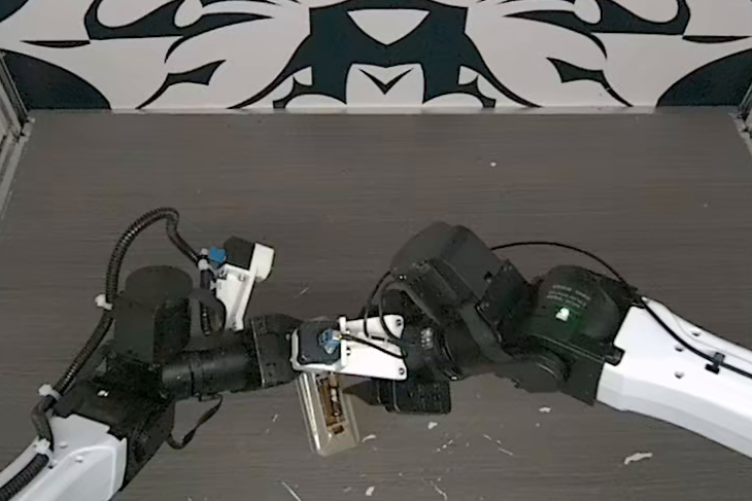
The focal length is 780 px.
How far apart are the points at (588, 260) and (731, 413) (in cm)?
13.8
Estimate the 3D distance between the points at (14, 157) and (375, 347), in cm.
84.9
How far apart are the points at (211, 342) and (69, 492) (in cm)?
20.3
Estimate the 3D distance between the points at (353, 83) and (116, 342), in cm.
67.6
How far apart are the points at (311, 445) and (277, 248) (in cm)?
19.3
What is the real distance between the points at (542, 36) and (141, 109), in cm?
63.8
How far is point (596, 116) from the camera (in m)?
1.24
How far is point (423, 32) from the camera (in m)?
1.16
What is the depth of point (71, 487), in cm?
54.0
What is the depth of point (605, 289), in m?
0.53
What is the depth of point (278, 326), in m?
0.73
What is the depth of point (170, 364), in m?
0.69
